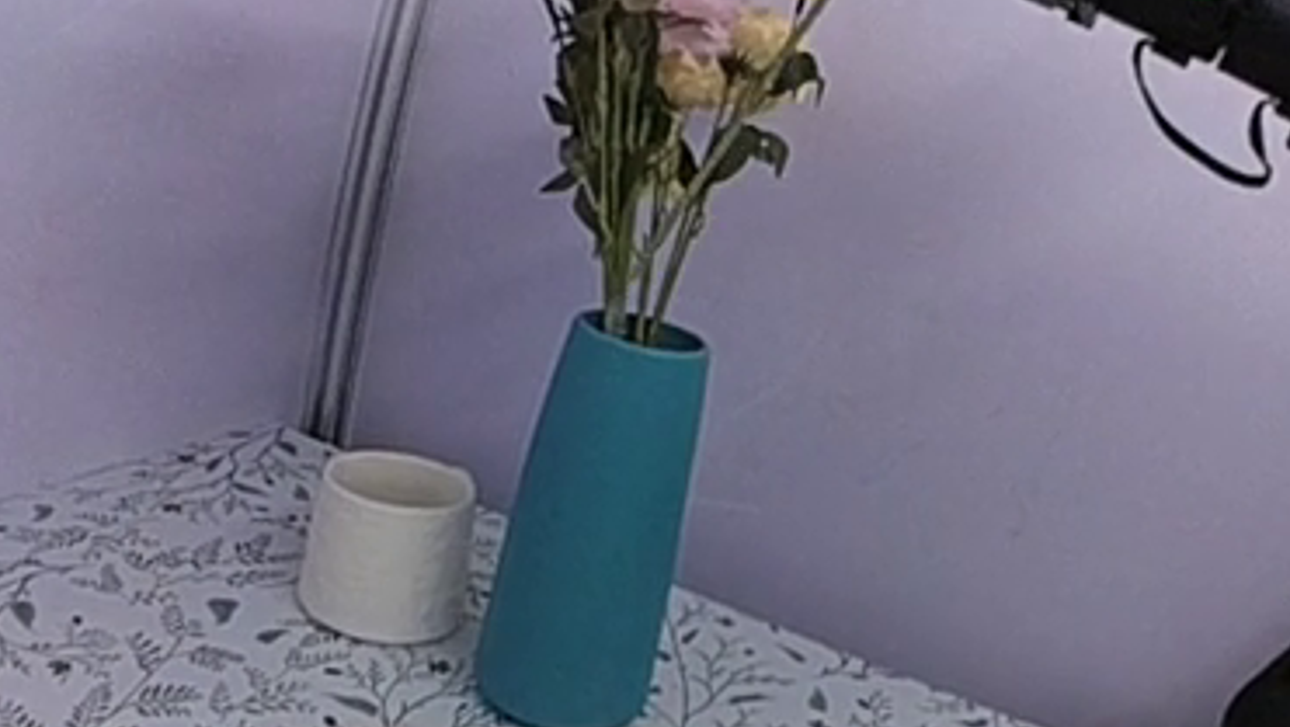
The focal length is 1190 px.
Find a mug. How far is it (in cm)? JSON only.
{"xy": [391, 530], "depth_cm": 62.7}
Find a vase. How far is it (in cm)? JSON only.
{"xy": [592, 547], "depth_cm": 58.2}
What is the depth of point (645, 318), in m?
0.584
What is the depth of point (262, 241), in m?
0.825
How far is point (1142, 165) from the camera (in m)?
0.736
